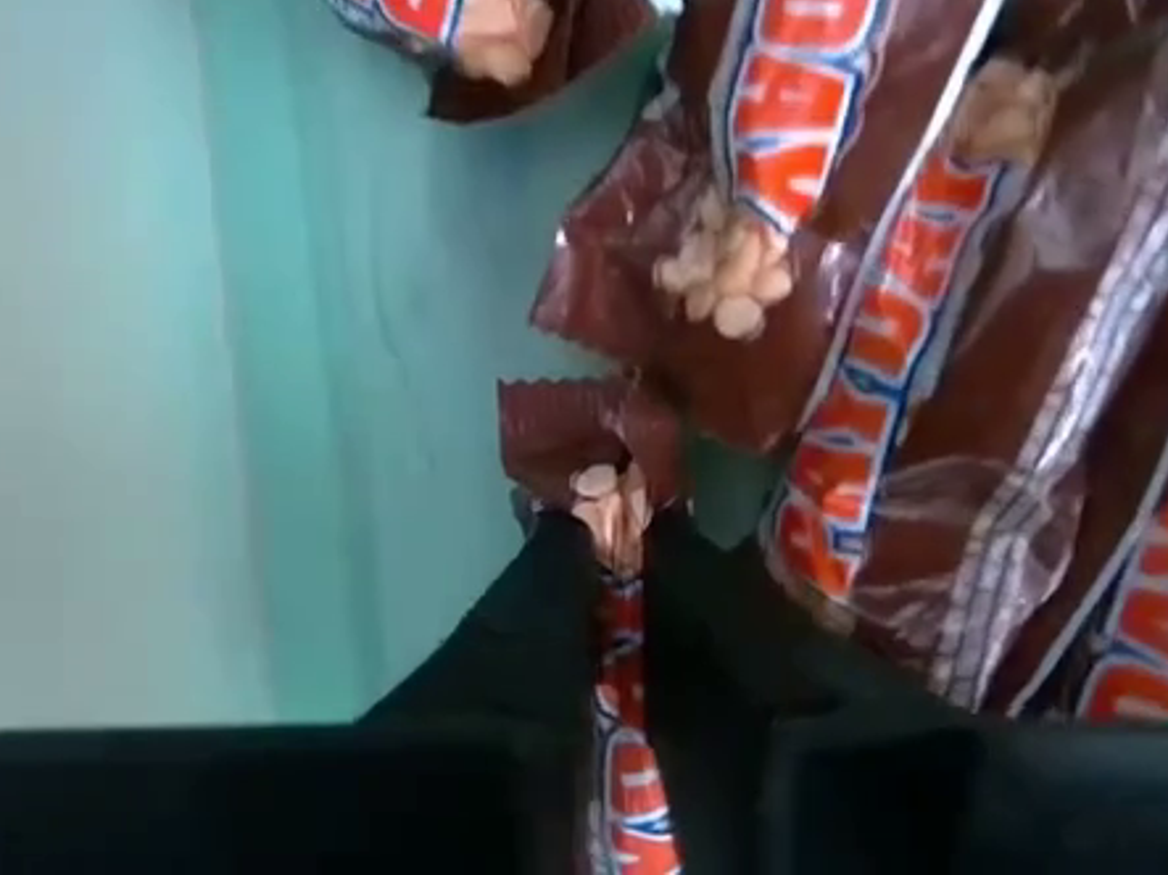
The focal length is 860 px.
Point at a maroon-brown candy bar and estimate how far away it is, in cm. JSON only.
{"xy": [982, 494], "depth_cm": 8.7}
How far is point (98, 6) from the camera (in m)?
0.136
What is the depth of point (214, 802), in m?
0.035
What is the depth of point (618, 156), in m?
0.100
